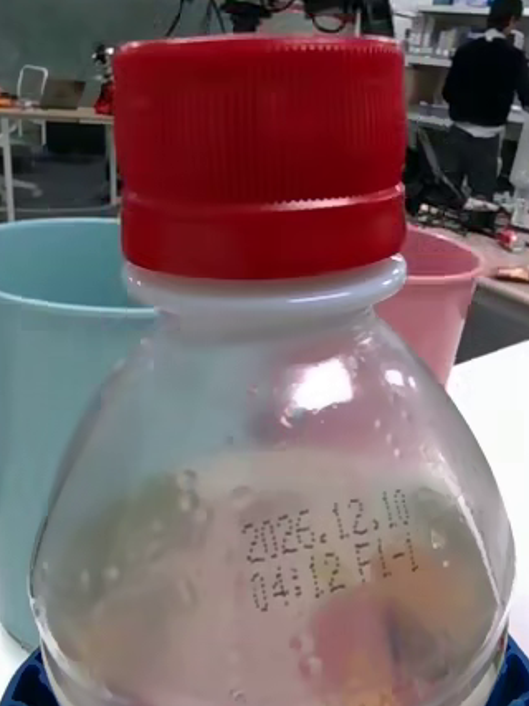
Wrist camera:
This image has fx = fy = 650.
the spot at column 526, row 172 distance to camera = 6.42 m
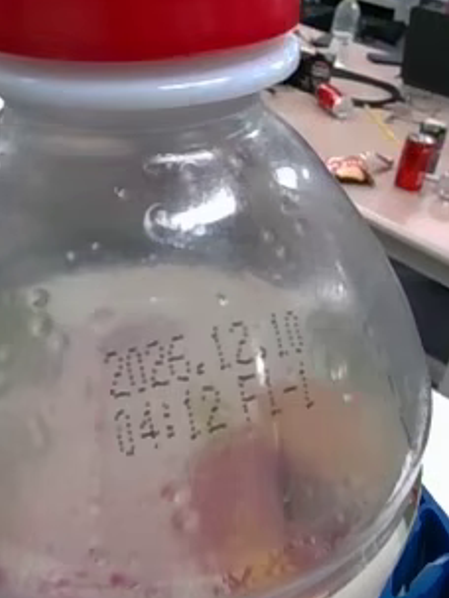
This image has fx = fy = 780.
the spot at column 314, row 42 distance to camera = 2.29 m
